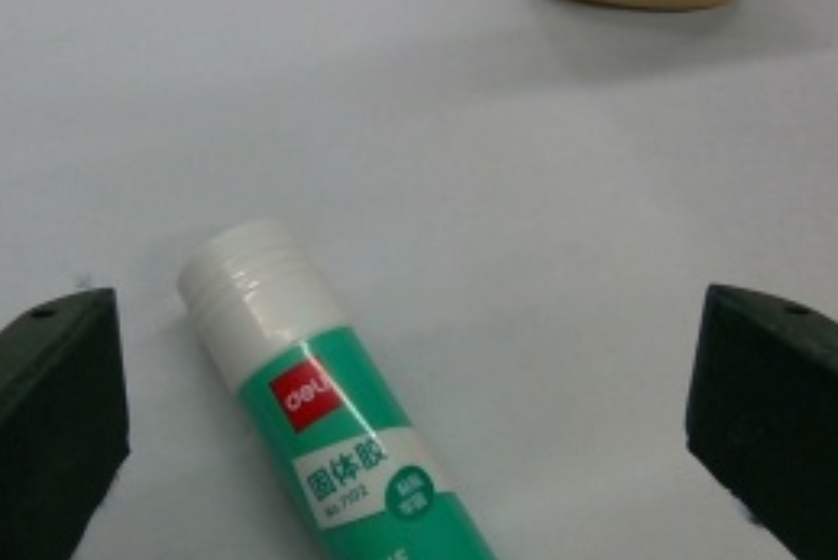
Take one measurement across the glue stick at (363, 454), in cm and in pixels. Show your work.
Physical span ≈ 2.3 cm
Opposite edges: (296, 495), (412, 425)
Span in pixels = √((412 - 296)² + (495 - 425)²) = 135 px
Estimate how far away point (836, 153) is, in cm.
19.4
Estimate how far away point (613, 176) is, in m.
0.181
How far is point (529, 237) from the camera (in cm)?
16.9
